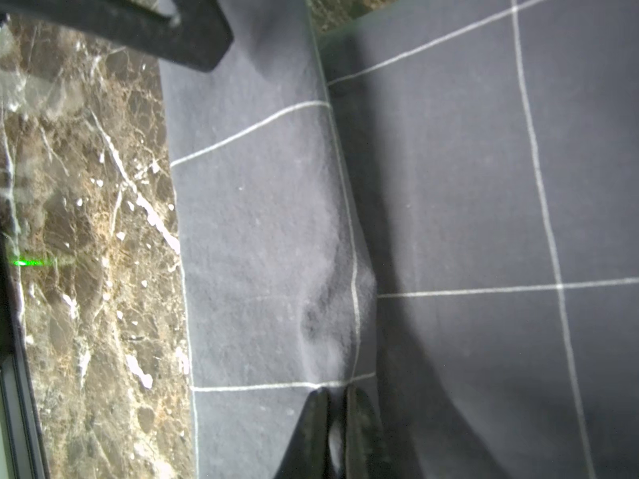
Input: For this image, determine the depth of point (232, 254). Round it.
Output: ~5 in.
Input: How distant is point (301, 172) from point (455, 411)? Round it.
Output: ~4 in.
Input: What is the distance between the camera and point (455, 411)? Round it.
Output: ~4 in.
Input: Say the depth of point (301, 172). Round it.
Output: ~4 in.
